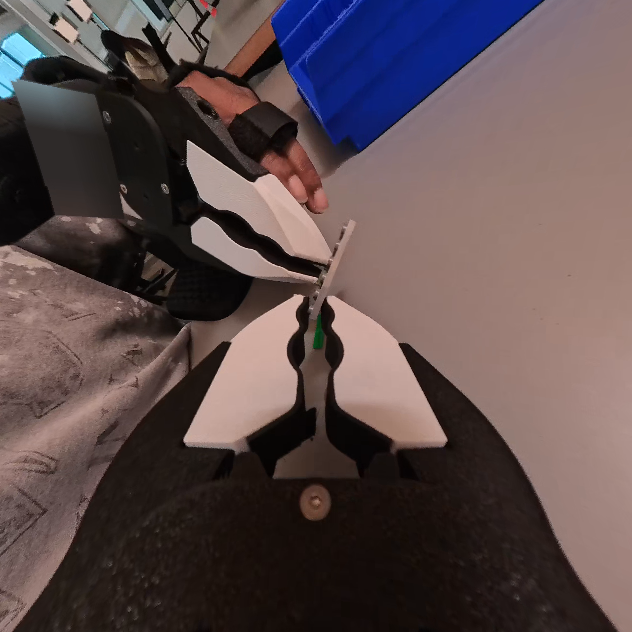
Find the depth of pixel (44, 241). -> About 285 millimetres.
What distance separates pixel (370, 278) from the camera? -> About 220 millimetres.
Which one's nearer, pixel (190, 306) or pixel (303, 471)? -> Pixel (303, 471).
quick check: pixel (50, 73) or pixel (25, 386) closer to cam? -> Pixel (25, 386).
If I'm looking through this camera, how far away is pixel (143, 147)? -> About 140 millimetres.
